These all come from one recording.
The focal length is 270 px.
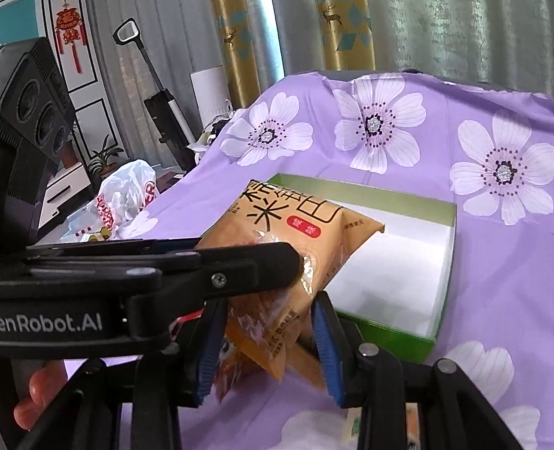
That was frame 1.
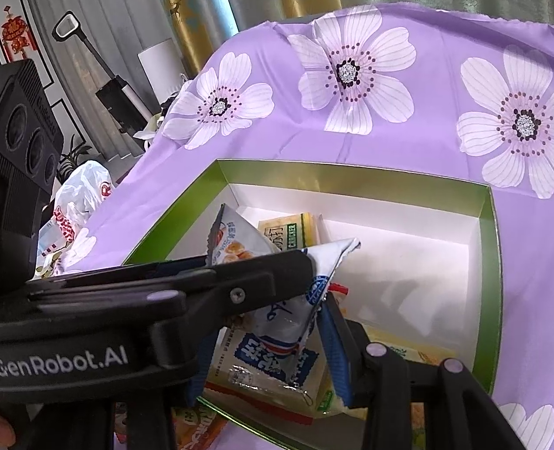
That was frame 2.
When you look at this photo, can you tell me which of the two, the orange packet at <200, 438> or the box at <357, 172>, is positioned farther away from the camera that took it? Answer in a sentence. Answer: Measured from the camera, the farther of the orange packet at <200, 438> and the box at <357, 172> is the box.
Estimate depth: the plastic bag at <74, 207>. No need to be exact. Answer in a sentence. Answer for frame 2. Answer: The picture puts the plastic bag at <74, 207> at a depth of 607 mm.
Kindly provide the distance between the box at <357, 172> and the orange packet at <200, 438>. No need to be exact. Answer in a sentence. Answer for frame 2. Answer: The straight-line distance between the box at <357, 172> and the orange packet at <200, 438> is 236 mm.
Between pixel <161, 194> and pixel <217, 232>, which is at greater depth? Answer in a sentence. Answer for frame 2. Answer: When pixel <161, 194> and pixel <217, 232> are compared by camera distance, the farther is pixel <161, 194>.
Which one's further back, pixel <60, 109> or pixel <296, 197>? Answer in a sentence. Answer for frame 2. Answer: Comparing pixel <60, 109> with pixel <296, 197>, the object at greater depth is pixel <60, 109>.
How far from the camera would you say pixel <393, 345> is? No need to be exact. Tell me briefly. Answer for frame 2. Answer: Pixel <393, 345> appears at a camera distance of 149 mm.
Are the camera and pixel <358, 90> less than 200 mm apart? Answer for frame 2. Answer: No.
